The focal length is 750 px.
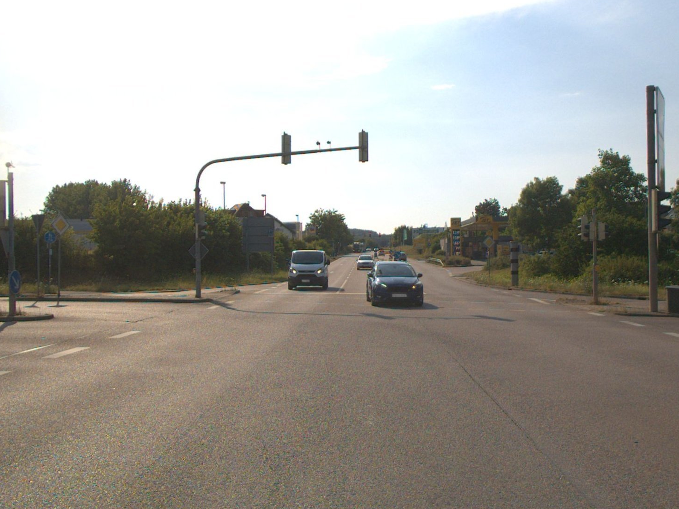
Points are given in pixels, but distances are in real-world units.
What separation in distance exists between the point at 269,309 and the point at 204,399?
589 inches

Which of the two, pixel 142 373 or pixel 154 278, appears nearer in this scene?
pixel 142 373

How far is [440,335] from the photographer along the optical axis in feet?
52.2

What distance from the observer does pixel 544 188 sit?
6845 cm

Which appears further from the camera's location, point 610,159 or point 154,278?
point 610,159

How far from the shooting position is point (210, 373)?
1044 cm

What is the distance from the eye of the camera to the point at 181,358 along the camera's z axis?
39.2 ft

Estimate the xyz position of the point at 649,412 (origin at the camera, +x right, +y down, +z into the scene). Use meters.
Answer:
(3.22, 1.57, 7.65)

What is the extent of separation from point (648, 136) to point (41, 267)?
34626 mm

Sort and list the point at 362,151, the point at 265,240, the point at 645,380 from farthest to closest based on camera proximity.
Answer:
1. the point at 265,240
2. the point at 362,151
3. the point at 645,380

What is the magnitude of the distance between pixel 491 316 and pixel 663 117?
8.14m

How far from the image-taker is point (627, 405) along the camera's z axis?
804 cm

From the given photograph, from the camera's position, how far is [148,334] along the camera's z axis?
1608 centimetres

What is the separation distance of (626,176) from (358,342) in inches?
1994

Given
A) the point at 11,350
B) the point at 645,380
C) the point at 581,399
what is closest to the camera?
the point at 581,399

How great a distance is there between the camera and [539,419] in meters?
7.44

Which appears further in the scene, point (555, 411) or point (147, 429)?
point (555, 411)

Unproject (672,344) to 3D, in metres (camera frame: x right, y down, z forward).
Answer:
(6.32, 1.64, 13.97)

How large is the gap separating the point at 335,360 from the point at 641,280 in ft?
98.0

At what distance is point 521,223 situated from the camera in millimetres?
68173

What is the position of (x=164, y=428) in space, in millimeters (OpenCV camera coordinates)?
(-1627, 1546, 7084)

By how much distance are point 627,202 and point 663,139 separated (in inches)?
1603

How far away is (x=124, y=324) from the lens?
18535 millimetres
